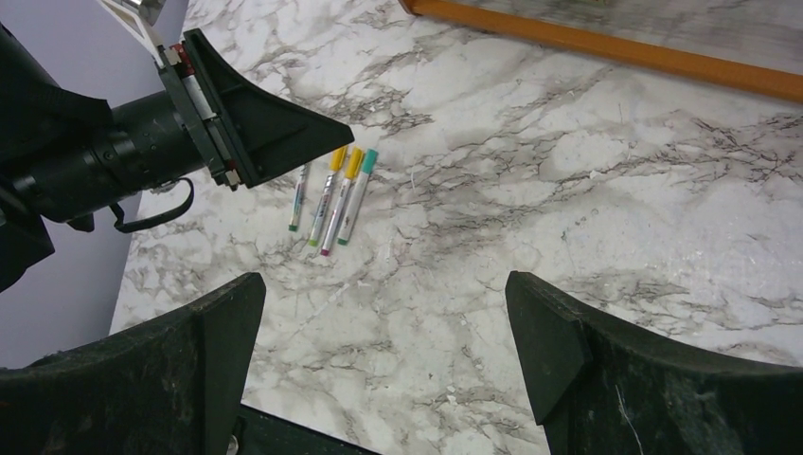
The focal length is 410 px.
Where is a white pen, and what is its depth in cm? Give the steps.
Pixel: (361, 184)
Endpoints: (341, 243), (372, 149)
Apparent size = sqrt((372 - 341)^2 + (243 - 149)^2) = 99 px
Actual size ≈ 12.2 cm
Depth = focal length * actual size / apparent size = 410 * 12.2 / 99 = 50.5 cm
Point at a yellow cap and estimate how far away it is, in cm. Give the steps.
Pixel: (355, 160)
Endpoints: (350, 179), (359, 148)
Apparent size = sqrt((359 - 350)^2 + (179 - 148)^2) = 32 px
Actual size ≈ 4.0 cm
Depth = focal length * actual size / apparent size = 410 * 4.0 / 32 = 51.2 cm
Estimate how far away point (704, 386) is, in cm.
5.3
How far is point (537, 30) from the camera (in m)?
0.42
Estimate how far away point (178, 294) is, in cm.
62.6
